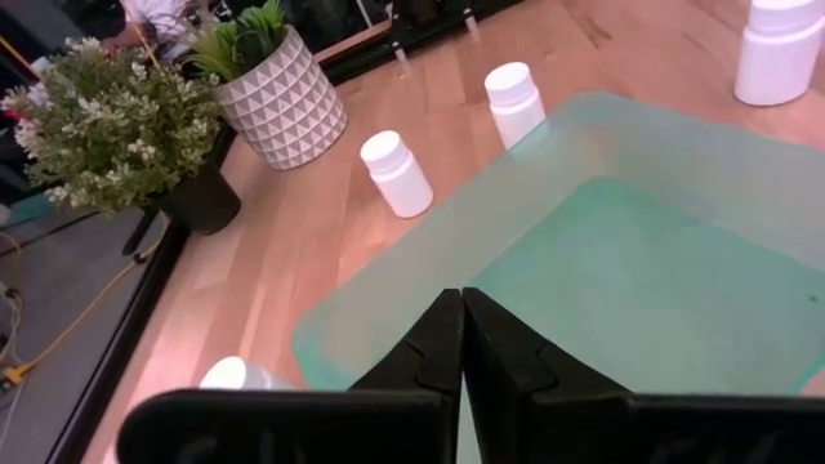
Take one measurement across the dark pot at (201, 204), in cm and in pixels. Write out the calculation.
Actual span ≈ 6.9 cm
Edge pixels: (178, 221), (229, 186)
Apparent span = √((229 - 178)² + (221 - 186)²) = 62 px
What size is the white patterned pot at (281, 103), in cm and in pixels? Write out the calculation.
Actual span ≈ 11.8 cm
Edge pixels: (254, 68), (327, 149)
Apparent span = √((327 - 254)² + (149 - 68)²) = 109 px
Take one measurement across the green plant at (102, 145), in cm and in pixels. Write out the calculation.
Actual span ≈ 15.4 cm
Edge pixels: (88, 209), (125, 51)
Apparent span = √((125 - 88)² + (209 - 51)²) = 162 px
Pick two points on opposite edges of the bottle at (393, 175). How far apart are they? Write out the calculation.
Actual span ≈ 3.6 cm
Edge pixels: (378, 184), (416, 163)
Apparent span = √((416 - 378)² + (184 - 163)²) = 43 px
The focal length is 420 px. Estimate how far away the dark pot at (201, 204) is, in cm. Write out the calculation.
Depth = focal length × actual span / apparent span = 420 × 6.9 / 62 = 46.7 cm
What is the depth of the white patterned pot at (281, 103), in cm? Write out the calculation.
Depth = focal length × actual span / apparent span = 420 × 11.8 / 109 = 45.5 cm
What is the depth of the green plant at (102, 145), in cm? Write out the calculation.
Depth = focal length × actual span / apparent span = 420 × 15.4 / 162 = 39.9 cm
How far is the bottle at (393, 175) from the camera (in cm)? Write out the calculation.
Depth = focal length × actual span / apparent span = 420 × 3.6 / 43 = 35.2 cm
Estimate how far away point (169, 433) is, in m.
0.037
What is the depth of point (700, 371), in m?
0.206
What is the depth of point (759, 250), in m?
0.231
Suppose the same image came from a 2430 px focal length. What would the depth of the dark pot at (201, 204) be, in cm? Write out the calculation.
Depth = focal length × actual span / apparent span = 2430 × 6.9 / 62 = 270.4 cm
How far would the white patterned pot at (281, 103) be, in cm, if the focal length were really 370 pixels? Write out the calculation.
Depth = focal length × actual span / apparent span = 370 × 11.8 / 109 = 40.1 cm
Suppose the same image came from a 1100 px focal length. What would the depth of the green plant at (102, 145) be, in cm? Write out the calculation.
Depth = focal length × actual span / apparent span = 1100 × 15.4 / 162 = 104.6 cm
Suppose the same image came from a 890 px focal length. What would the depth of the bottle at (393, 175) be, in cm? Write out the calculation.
Depth = focal length × actual span / apparent span = 890 × 3.6 / 43 = 74.5 cm
